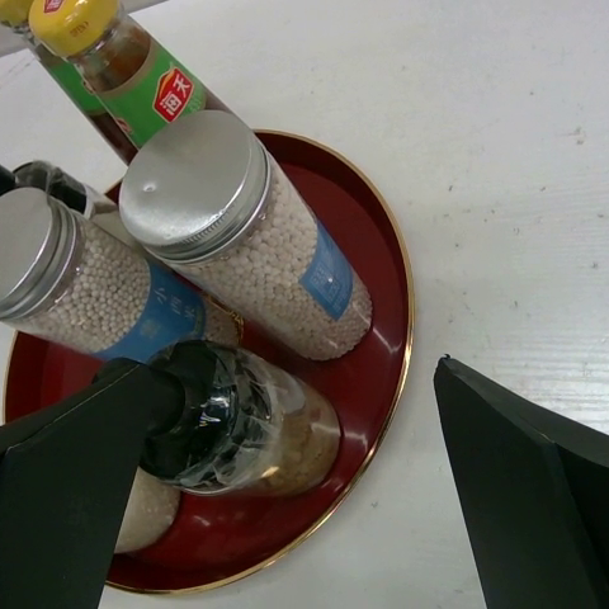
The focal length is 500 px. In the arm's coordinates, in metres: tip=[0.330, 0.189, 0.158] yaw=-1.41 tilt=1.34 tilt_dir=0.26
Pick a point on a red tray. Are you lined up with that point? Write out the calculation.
Red tray: at (221, 539)
Going straight down, the gripper lands at: (404, 447)
Offset right in the image ≈ -0.107 m
Offset up in the image ≈ -0.044 m
Image right, in the arm's axes = (cos(yaw), sin(yaw)) = (cos(-1.41), sin(-1.41)) = (0.160, -0.987)
Image up, in the arm's axes = (-sin(yaw), cos(yaw)) = (0.987, 0.160)
Move = offset right × image right + offset up × image up = -0.107 × (0.160, -0.987) + (-0.044) × (0.987, 0.160) = (-0.061, 0.099) m
Target = tip + move = (0.330, 0.189) + (-0.061, 0.099) = (0.269, 0.288) m
Distance to move = √((-0.061)² + 0.099²) = 0.116 m
Lined up (within 0.02 m)? 0.116 ≥ 0.02, so no
